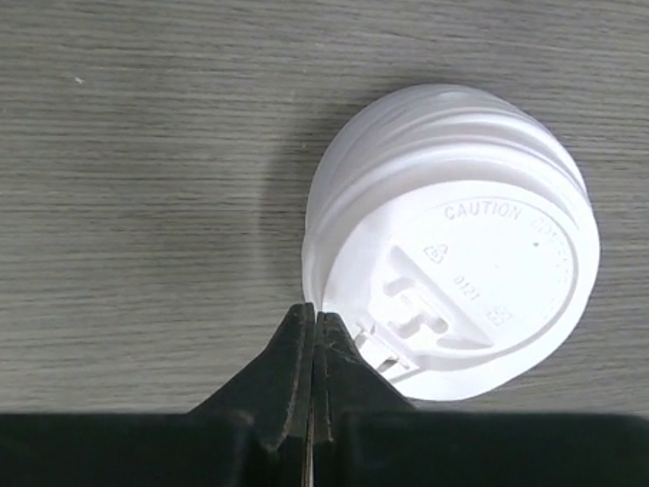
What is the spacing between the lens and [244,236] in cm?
19.0

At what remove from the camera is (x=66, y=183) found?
0.560ft

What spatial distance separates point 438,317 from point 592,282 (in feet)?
0.16

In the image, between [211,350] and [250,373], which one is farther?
[211,350]

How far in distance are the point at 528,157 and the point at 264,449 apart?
0.13 meters

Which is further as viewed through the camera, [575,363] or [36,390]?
[575,363]

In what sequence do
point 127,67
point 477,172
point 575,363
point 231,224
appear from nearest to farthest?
point 477,172, point 127,67, point 231,224, point 575,363

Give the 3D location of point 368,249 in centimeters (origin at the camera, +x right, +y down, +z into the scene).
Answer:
(1.2, 0.2, 14.8)

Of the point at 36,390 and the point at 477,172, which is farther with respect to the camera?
the point at 36,390

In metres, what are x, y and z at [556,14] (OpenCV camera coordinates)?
(0.080, -0.079, 0.193)

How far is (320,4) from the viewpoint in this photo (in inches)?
6.82

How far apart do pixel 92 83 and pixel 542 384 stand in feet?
0.70

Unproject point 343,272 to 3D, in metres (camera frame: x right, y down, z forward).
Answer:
(0.005, 0.008, 0.150)

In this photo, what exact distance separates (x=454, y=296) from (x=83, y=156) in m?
0.12

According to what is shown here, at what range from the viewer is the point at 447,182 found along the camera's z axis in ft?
0.47

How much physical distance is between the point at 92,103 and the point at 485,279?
126mm

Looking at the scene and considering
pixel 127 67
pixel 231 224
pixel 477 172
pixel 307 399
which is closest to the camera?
pixel 307 399

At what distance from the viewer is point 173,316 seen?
19.2 centimetres

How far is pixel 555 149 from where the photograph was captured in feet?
0.52

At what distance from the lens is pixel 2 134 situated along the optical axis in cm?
16.2

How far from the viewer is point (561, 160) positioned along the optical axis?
0.513ft

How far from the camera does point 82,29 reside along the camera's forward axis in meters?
0.16
